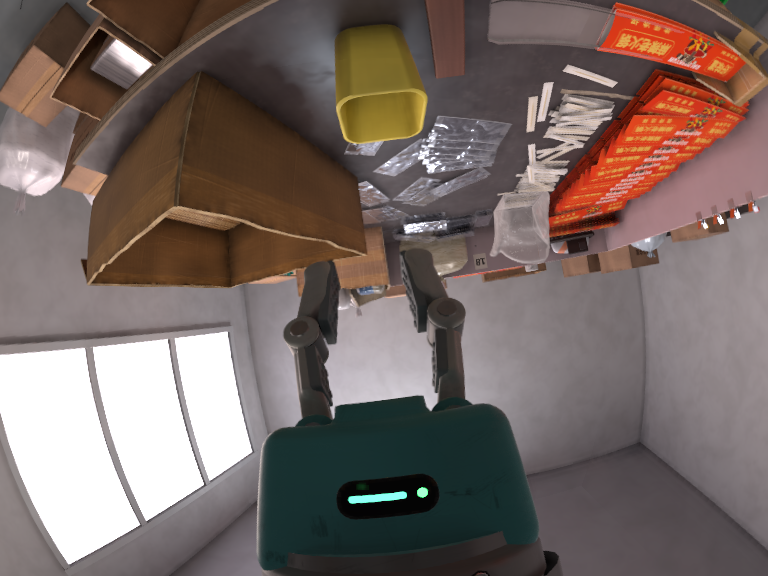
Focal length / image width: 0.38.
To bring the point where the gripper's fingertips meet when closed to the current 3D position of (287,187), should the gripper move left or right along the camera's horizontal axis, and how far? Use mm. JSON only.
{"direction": "left", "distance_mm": 96}

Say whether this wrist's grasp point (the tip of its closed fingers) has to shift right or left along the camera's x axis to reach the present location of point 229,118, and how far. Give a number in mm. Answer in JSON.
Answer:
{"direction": "left", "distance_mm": 132}

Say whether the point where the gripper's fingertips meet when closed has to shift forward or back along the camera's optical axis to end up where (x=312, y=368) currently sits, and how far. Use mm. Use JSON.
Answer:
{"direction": "back", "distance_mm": 37}

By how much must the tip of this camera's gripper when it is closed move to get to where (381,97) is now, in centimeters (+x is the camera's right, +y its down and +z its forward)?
(0.3, -16.3, 9.5)

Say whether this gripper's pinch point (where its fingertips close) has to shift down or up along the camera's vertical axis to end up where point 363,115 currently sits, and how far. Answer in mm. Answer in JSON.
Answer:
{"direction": "up", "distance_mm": 143}

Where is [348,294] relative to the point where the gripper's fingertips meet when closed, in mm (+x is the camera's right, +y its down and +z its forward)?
(-101, 21, 758)

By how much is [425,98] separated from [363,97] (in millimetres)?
78

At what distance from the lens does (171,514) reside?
120.3 cm

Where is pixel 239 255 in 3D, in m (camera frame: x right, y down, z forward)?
(-0.302, -0.068, 0.558)

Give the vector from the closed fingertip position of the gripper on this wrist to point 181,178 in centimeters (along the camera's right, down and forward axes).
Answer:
(-13.7, -7.6, 4.1)

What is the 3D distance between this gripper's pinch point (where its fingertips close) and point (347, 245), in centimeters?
28.2

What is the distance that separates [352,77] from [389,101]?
6.7 cm

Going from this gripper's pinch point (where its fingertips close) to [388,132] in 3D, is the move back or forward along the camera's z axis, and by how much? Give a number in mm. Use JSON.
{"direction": "forward", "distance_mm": 94}

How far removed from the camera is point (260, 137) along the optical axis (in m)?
0.245

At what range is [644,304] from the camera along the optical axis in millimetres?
1890

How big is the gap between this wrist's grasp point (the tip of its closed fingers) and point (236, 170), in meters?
0.182

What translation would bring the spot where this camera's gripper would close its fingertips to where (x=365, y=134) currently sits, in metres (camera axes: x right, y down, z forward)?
(-0.009, -0.123, 0.094)

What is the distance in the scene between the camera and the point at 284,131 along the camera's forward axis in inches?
11.15

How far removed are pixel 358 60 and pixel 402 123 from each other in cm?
6.8

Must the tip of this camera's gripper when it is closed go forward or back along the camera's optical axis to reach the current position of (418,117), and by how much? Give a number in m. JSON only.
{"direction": "forward", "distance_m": 0.076}
